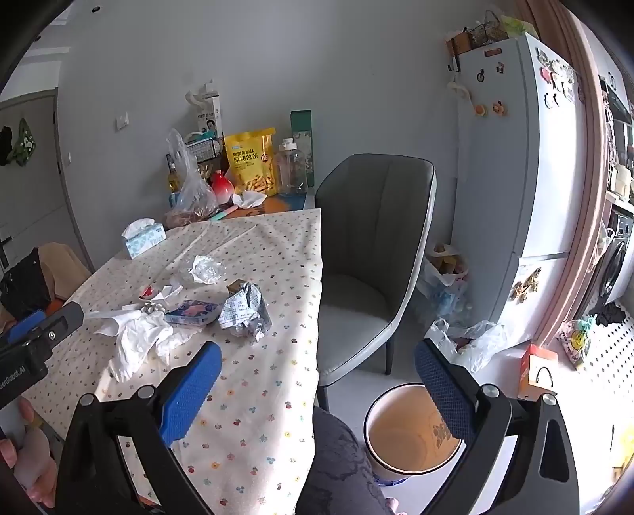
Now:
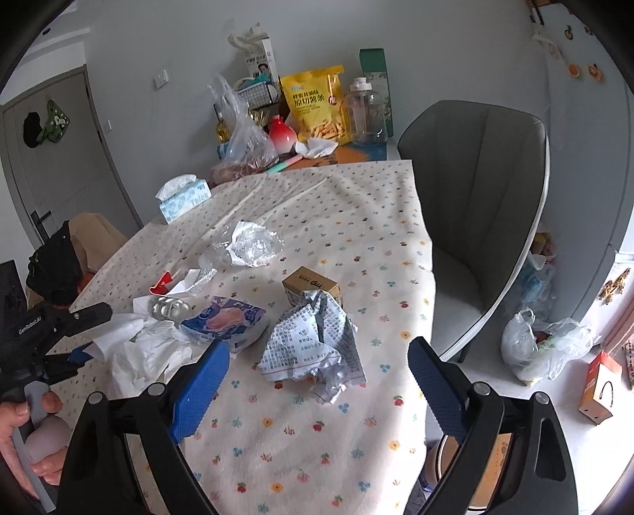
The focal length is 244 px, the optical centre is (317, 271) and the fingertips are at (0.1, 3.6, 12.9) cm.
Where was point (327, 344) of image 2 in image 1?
[252, 308]
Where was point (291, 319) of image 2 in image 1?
[234, 296]
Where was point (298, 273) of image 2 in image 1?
[236, 282]
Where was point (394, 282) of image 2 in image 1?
[293, 287]
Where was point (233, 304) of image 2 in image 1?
[197, 303]
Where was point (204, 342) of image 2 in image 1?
[181, 323]
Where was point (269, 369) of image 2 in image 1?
[223, 321]
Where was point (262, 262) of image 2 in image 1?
[213, 281]
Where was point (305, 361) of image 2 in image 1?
[241, 316]
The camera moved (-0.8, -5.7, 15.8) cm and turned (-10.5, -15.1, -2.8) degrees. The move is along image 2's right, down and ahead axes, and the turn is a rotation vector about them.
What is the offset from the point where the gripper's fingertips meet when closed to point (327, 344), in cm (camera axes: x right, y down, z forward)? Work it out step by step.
Match in image 1: (252, 308)
Lens distortion: small
Without the rotation = (252, 308) rotated by (10.5, 15.1, 2.8) degrees = (318, 261)
Parallax in y = 261 - 344 = -83 px
Pixels from centre = 261 - 271 = -10 px
Depth = (focal length × move down - pixels from centre × move ahead) / parallax = (244 × (-5.7) - (-10) × 15.8) / (-83) = (-1390.8 - (-158)) / (-83) = -1232.8 / (-83) = 14.9 cm
Right of the camera ≈ 0.6 cm
Down from the camera ≈ 4.6 cm
Offset = (right, down, depth) - fingertips = (0.6, 4.6, 14.9) - (0.1, 3.6, 12.9) = (0.5, 1.0, 2.0) cm
Between the fingers? no
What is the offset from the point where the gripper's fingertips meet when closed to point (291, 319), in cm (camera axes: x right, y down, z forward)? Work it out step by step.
Match in image 1: (234, 296)
Lens distortion: small
Without the rotation = (234, 296) rotated by (10.5, 15.1, 2.8) degrees = (301, 248)
Parallax in y = 248 - 319 = -71 px
Pixels from centre = 248 - 271 = -23 px
Depth = (focal length × move down - pixels from centre × move ahead) / parallax = (244 × (-5.7) - (-23) × 15.8) / (-71) = (-1390.8 - (-363.4)) / (-71) = -1027.4 / (-71) = 14.5 cm
Right of the camera = (x - centre x) × depth / focal length = (291 - 317) × 14.5 / 244 = -1.5 cm
Down from the camera = (y - centre y) × depth / focal length = (319 - 271) × 14.5 / 244 = 2.9 cm
Offset = (right, down, depth) - fingertips = (-1.5, 2.9, 14.5) - (0.1, 3.6, 12.9) = (-1.6, -0.7, 1.6) cm
Between the fingers? no
